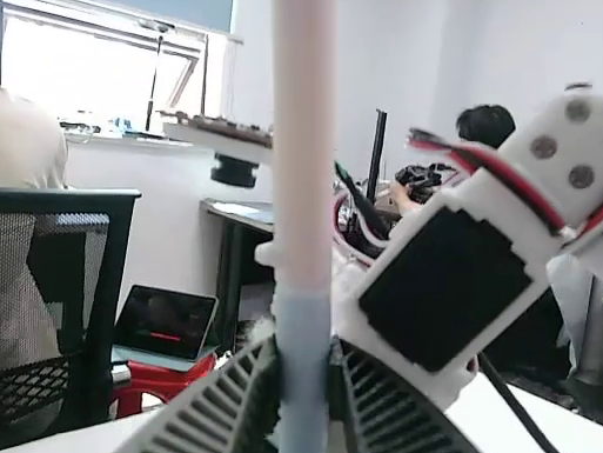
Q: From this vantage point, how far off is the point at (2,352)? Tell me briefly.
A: The point at (2,352) appears at a camera distance of 727mm.
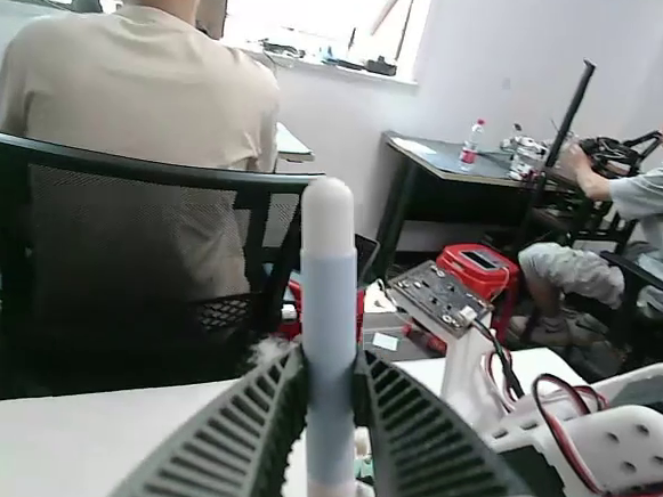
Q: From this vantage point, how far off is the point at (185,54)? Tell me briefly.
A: The point at (185,54) appears at a camera distance of 856mm.
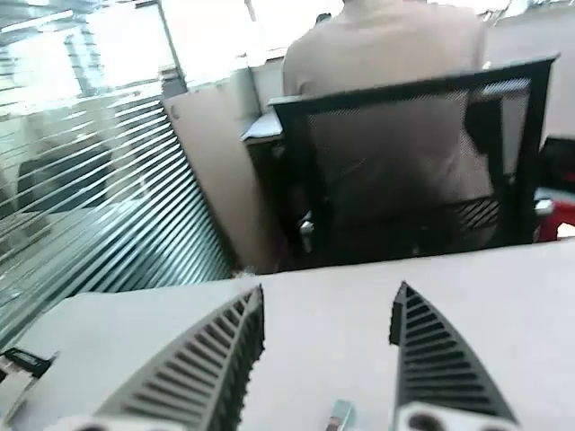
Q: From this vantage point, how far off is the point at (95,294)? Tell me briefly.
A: The point at (95,294) appears at a camera distance of 669mm.
